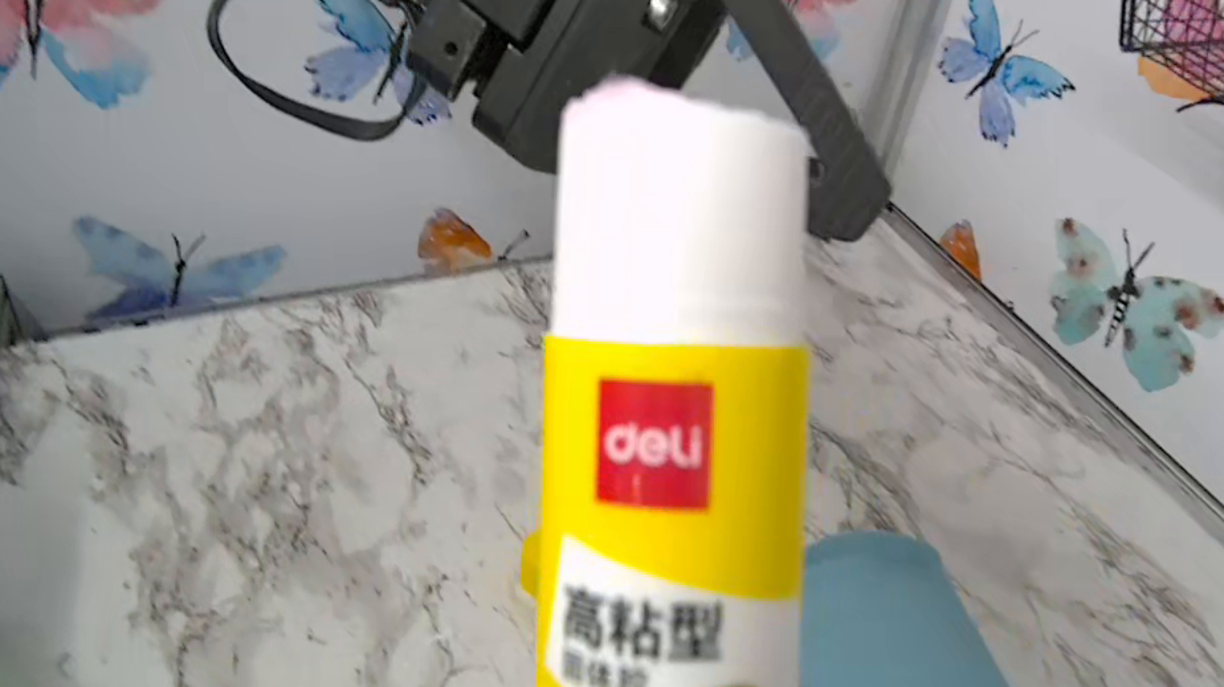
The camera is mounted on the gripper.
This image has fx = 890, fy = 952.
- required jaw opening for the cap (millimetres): 20
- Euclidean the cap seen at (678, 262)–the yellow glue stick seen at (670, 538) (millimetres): 19
